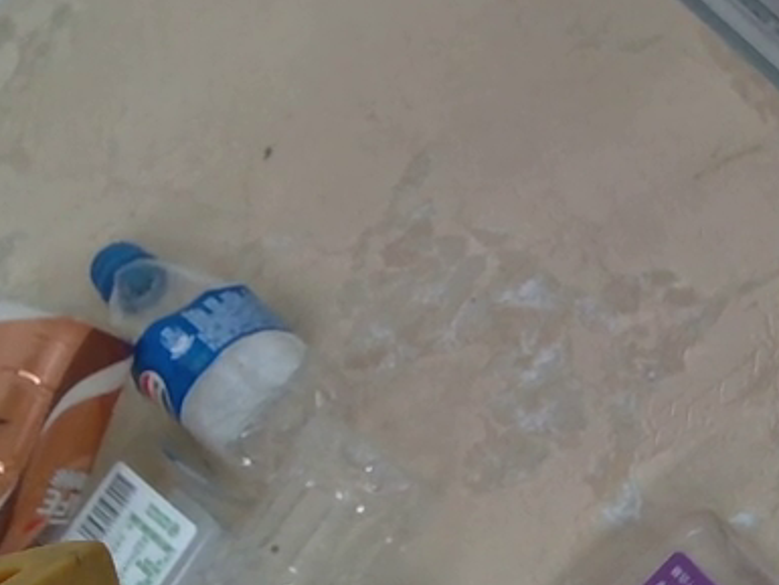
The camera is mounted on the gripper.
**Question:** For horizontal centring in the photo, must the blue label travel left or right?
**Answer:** Right.

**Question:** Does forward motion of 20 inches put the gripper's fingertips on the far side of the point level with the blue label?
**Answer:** Yes.

